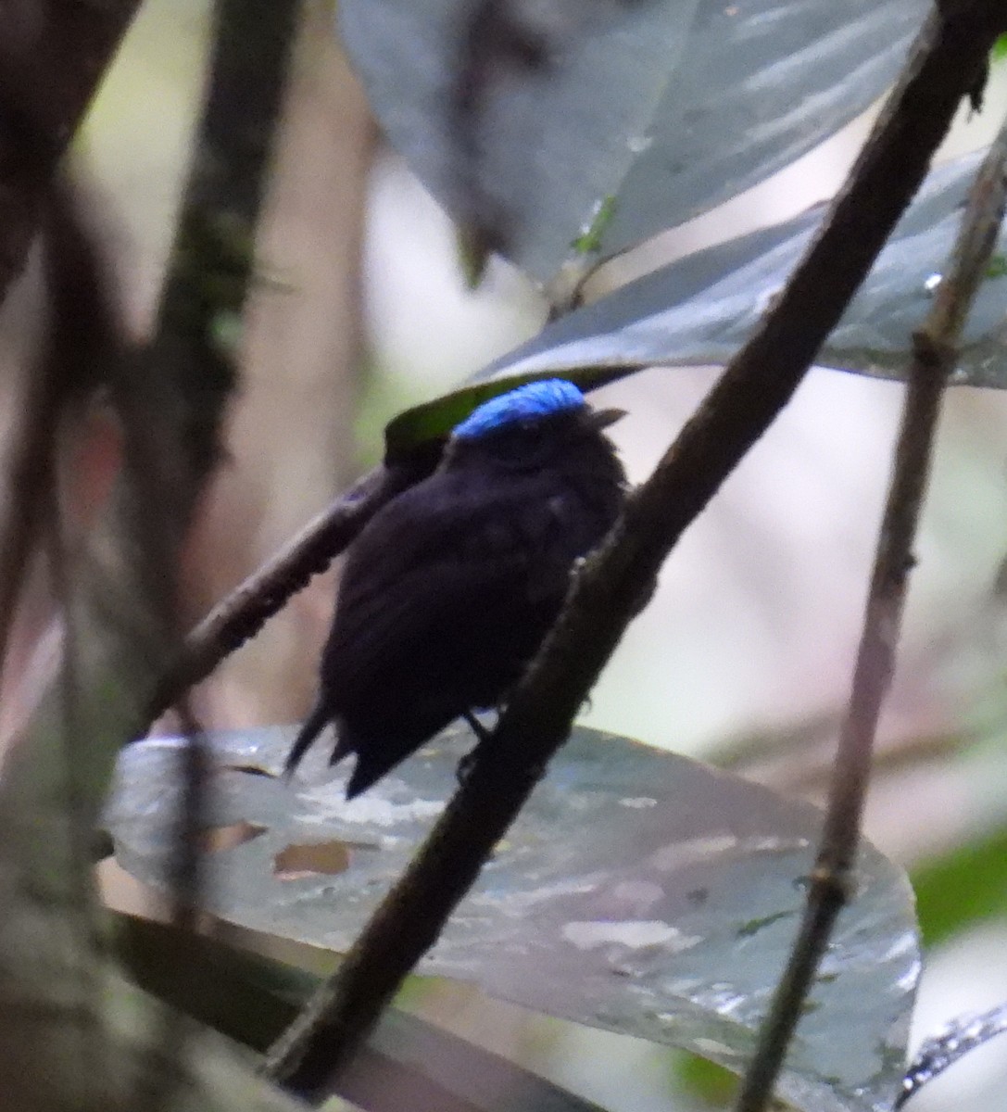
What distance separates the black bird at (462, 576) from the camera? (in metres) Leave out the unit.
0.414
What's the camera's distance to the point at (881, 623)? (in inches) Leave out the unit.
11.4
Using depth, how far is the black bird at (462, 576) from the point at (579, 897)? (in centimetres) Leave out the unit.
6.7
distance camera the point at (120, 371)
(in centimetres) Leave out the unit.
22.7
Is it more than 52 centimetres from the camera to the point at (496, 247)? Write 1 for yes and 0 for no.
0
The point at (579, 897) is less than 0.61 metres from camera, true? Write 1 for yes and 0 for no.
1
